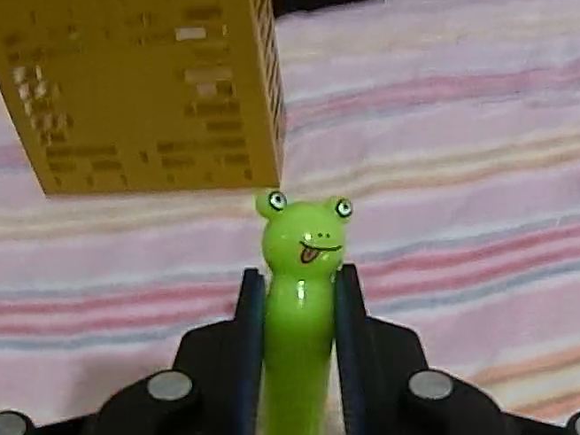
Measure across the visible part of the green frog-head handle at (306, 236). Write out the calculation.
True size ≈ 1.7 cm
Opposite edges: (263, 232), (345, 241)
Size in the image = sqrt((345 - 263)^2 + (241 - 232)^2) = 82 px
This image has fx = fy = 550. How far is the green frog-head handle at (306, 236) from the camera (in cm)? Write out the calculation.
Depth = focal length * true size / size in the image = 550 * 1.7 / 82 = 11.4 cm
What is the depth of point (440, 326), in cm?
21.2
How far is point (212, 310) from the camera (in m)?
0.231
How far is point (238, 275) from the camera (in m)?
0.245
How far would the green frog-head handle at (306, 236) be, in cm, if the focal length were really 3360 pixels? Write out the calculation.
Depth = focal length * true size / size in the image = 3360 * 1.7 / 82 = 69.7 cm
